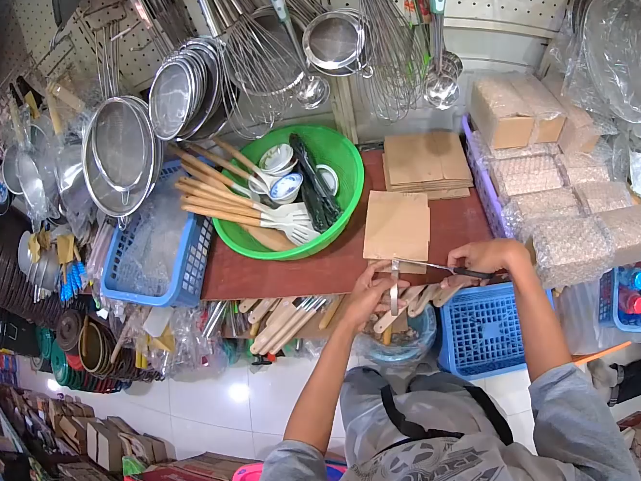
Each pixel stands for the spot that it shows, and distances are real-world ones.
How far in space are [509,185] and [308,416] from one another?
0.53 metres

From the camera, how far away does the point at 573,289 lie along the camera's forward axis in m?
0.79

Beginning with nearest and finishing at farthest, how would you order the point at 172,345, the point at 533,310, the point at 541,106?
the point at 533,310
the point at 541,106
the point at 172,345

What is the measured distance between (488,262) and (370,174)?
1.468ft

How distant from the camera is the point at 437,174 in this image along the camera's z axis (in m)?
0.66

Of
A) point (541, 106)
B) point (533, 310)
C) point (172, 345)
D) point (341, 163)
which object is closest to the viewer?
point (533, 310)

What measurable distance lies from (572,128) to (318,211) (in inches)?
22.60

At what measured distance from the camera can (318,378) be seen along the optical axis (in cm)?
42.6

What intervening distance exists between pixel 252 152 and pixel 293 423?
62.8 cm

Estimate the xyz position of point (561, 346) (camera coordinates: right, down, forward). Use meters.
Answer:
(0.336, 0.159, 0.303)

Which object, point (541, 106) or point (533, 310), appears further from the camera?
point (541, 106)

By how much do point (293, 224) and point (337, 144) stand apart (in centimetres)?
20.5

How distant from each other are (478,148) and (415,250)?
0.832ft

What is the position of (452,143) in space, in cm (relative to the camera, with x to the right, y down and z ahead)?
(33.9, -25.7, 69.5)

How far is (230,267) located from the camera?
723 mm

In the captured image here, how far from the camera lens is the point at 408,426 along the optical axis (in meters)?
0.38

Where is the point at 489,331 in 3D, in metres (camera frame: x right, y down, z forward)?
(0.608, 0.348, 0.931)

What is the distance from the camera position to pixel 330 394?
16.53 inches

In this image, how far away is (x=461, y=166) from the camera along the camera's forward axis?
660 mm

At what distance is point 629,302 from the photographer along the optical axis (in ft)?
1.47

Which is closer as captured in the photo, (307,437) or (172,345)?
(307,437)

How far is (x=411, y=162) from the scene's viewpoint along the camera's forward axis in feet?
2.24

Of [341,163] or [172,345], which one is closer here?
[341,163]
